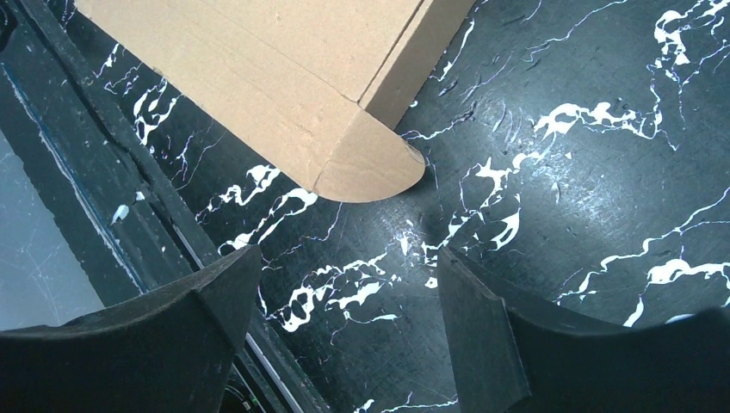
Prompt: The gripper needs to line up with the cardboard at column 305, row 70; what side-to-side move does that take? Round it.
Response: 1 inch left.

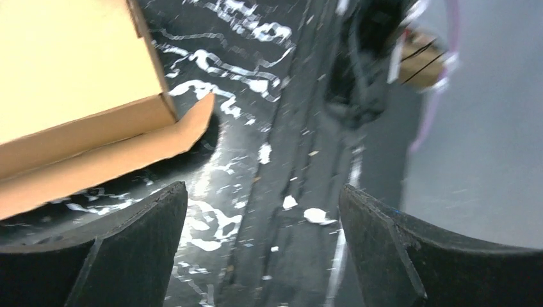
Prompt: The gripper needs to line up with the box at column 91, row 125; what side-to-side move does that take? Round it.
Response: 6 inches left.

